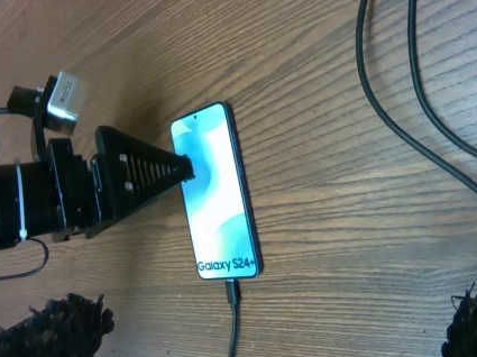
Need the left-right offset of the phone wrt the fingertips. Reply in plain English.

The sideways correction needed to align the end effector with the phone is 2.3 inches left.

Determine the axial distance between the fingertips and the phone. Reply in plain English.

The remaining forward travel before the fingers are even with the phone is 9.0 inches.

